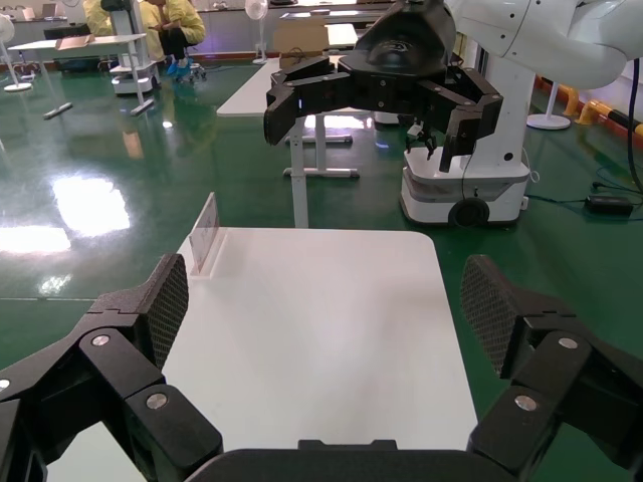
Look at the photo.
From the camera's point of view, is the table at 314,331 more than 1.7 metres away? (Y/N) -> N
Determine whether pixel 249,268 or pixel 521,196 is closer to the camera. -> pixel 249,268
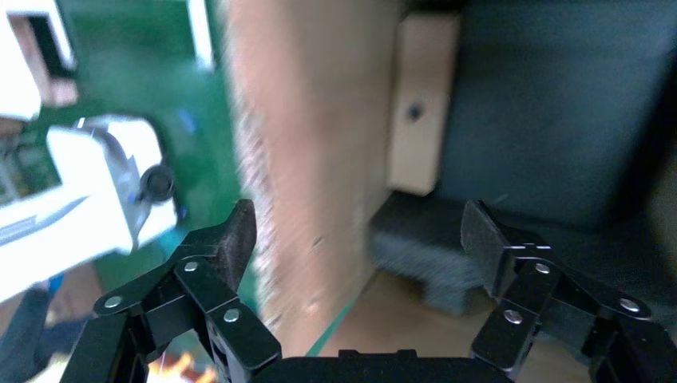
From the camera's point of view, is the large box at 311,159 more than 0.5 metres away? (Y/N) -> N
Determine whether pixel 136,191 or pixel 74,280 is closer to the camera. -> pixel 136,191
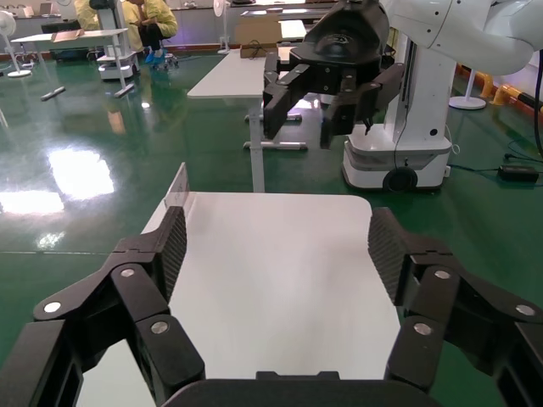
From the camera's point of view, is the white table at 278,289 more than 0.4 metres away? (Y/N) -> Y
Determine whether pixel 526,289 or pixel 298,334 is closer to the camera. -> pixel 298,334
